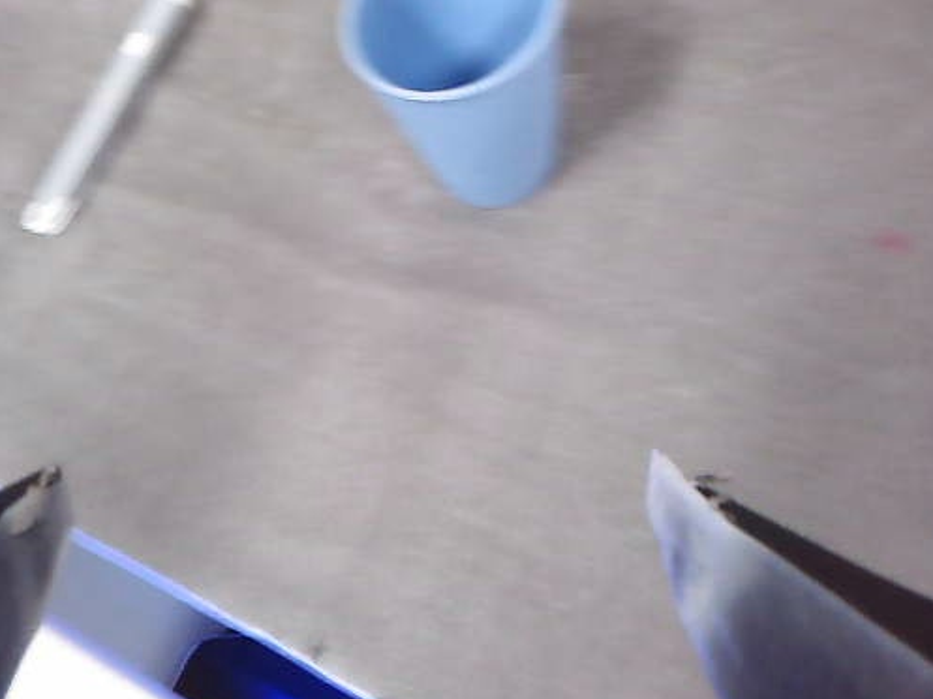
(1) what's the in-plane offset to the cup seen at (455, 14) from the tool tip's line
Use cm. Round it.
Solution: Right by 4cm; up by 7cm
(2) Forward gap along the tool axis between gripper tips and the cup seen at (455, 14)? Use cm. Round it.
Solution: About 28cm
